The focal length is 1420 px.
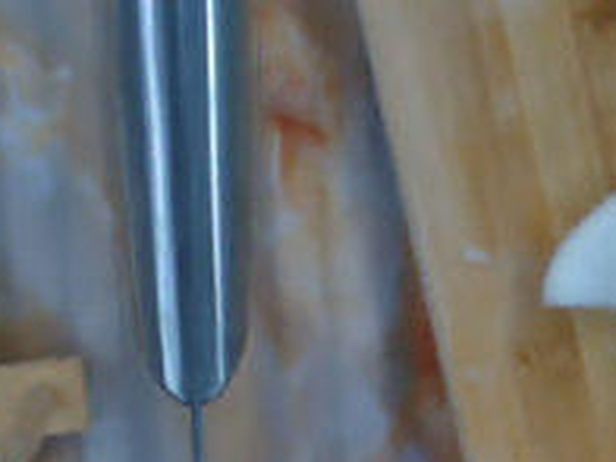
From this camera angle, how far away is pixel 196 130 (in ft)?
0.539

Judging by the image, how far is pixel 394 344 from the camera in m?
0.435

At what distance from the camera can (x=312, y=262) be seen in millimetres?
432

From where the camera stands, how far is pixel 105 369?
1.393 feet

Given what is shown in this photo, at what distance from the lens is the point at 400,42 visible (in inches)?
16.49

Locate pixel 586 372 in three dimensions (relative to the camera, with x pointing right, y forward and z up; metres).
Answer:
(0.082, 0.424, -0.042)

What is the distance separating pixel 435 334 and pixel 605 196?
64 millimetres

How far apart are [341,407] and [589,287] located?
0.082 meters

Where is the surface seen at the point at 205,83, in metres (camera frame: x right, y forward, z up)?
(-0.012, 0.164, 0.017)

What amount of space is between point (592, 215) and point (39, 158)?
0.164 meters

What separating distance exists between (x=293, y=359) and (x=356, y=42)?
0.321 ft

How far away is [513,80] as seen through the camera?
0.422 meters

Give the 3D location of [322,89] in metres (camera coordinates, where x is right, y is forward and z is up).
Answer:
(0.004, 0.433, 0.043)

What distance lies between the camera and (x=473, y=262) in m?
0.421

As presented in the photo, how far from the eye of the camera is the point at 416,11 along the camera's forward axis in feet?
1.373

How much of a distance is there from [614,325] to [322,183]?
9.6cm

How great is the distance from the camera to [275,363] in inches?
16.96

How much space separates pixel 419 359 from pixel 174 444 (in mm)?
80
